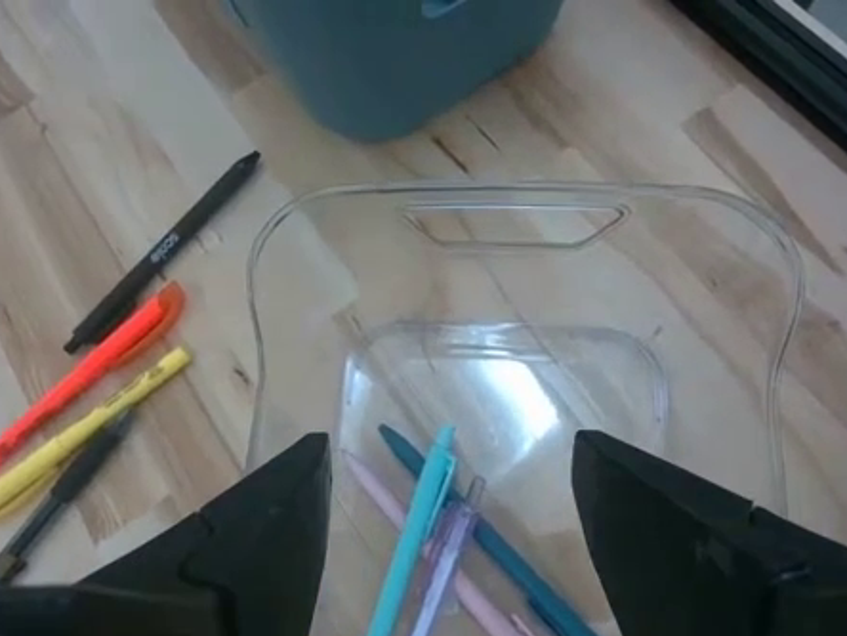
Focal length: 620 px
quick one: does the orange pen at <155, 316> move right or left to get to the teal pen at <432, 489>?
Right
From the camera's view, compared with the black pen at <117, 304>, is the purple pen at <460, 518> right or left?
Right
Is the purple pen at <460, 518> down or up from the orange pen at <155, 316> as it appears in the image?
Down
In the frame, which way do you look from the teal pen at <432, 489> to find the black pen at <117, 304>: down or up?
Up
